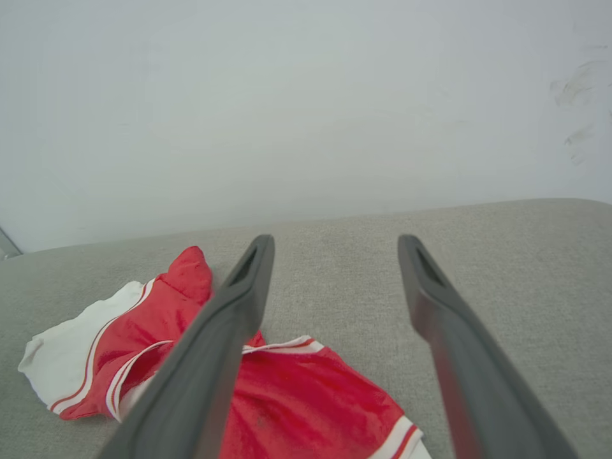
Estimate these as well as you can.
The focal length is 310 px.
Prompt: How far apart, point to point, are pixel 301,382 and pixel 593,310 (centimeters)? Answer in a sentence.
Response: distance from pixel 301,382 to pixel 593,310 is roughly 25.5 centimeters

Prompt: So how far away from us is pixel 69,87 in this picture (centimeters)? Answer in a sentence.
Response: The range from the camera to pixel 69,87 is 62.6 centimeters.

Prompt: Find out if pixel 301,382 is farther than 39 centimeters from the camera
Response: No

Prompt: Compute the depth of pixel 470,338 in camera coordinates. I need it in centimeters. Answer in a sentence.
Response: From where the picture was taken, pixel 470,338 is about 6.8 centimeters away.

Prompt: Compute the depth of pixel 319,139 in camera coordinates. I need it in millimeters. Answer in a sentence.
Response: Pixel 319,139 is at a depth of 587 millimeters.

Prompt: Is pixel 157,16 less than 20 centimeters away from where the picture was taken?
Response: No

